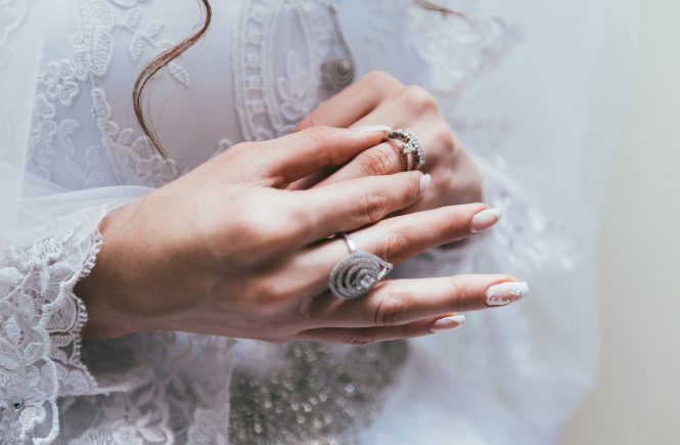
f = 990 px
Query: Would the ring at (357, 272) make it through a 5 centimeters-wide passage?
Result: yes
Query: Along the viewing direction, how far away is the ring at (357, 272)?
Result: roughly 14.5 inches
